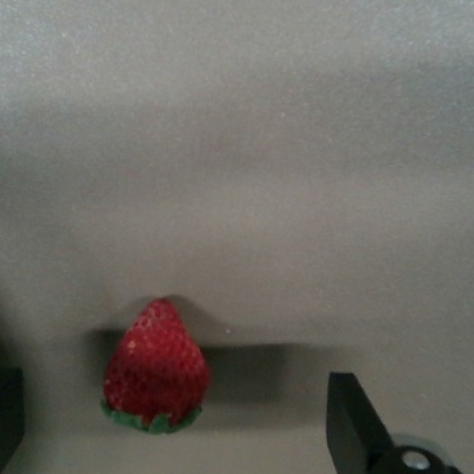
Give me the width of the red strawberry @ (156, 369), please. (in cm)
Around 2.9 cm, I'd say.
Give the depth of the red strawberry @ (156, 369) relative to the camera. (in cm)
That's 14.6 cm.
